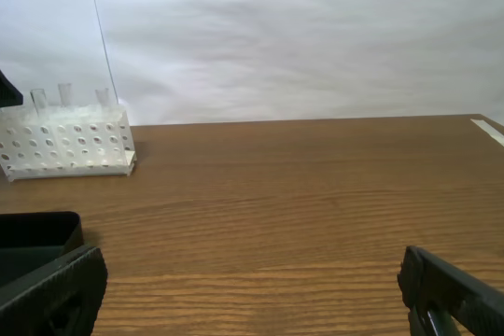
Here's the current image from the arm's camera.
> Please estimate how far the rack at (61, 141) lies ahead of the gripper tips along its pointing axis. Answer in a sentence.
Looking down the gripper's axis, the fingertips are behind the rack at (61, 141) by 28.7 cm.
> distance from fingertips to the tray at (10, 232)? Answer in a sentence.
The distance from the fingertips to the tray at (10, 232) is 33.7 cm.
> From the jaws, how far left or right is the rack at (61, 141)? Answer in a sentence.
For the fingers to line up with the rack at (61, 141), the hand should shift 28.5 cm to the left.
